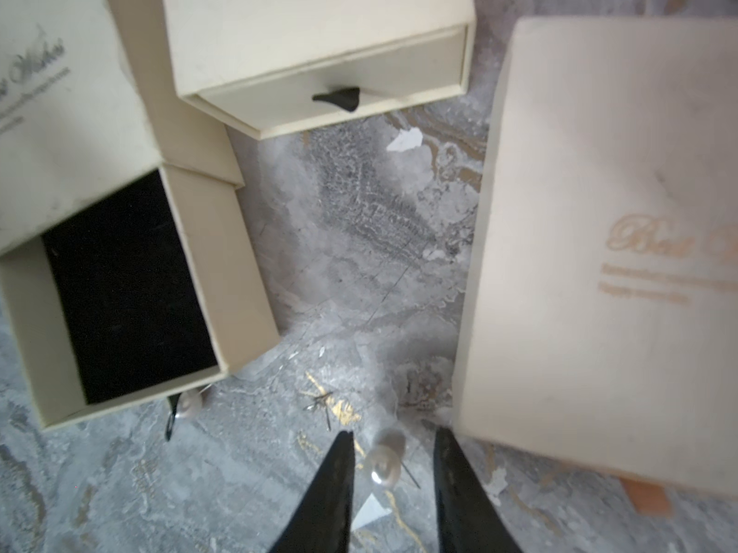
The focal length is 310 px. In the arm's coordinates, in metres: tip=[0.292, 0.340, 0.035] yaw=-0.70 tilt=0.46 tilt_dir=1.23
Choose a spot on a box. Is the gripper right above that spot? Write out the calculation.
Box: pixel (259, 56)
Spot straight below the gripper: (408, 416)
Error right in the picture: about -0.034 m
Error up in the picture: about 0.102 m
Picture right, in the arm's axes = (cos(yaw), sin(yaw)) = (cos(-0.70), sin(-0.70)) = (0.765, -0.644)
Picture up, in the arm's axes = (-sin(yaw), cos(yaw)) = (0.644, 0.765)
Move = error right * picture right + error up * picture up = -0.034 * (0.765, -0.644) + 0.102 * (0.644, 0.765) = (0.040, 0.100) m
Goal = tip + move = (0.292, 0.340) + (0.040, 0.100) = (0.332, 0.440) m
Length of the move = sqrt(0.040^2 + 0.100^2) = 0.108 m
Lined up (within 0.02 m)? 0.108 >= 0.02, so no
